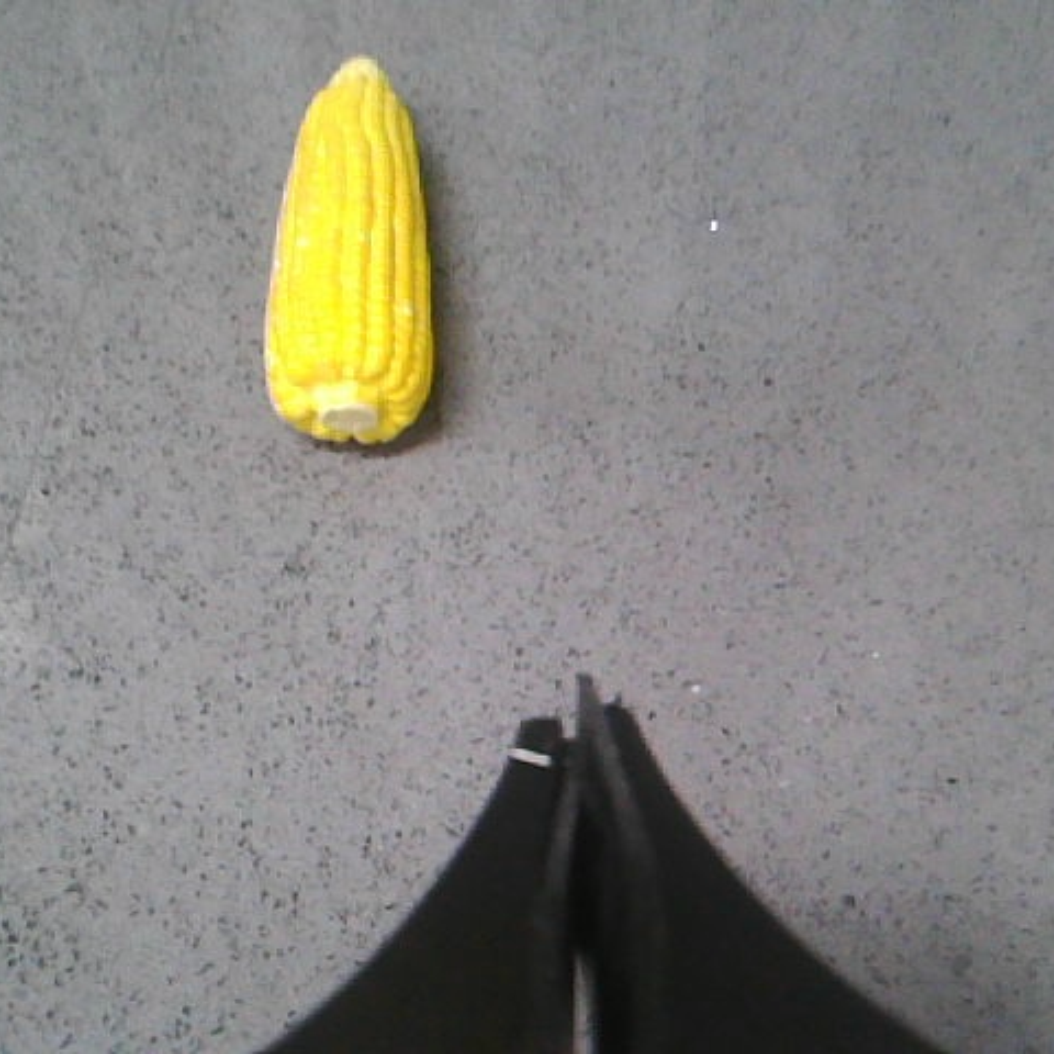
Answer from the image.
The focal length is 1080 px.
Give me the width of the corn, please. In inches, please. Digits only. 1.9
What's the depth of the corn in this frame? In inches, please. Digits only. 13.1
